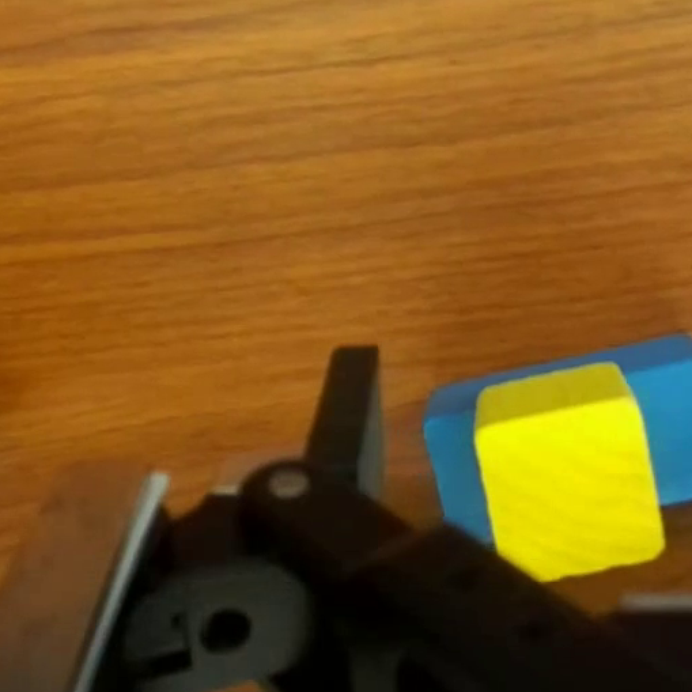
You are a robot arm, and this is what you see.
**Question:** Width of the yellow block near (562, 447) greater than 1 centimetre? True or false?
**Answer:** true

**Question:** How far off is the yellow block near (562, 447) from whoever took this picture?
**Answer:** 17.2 centimetres

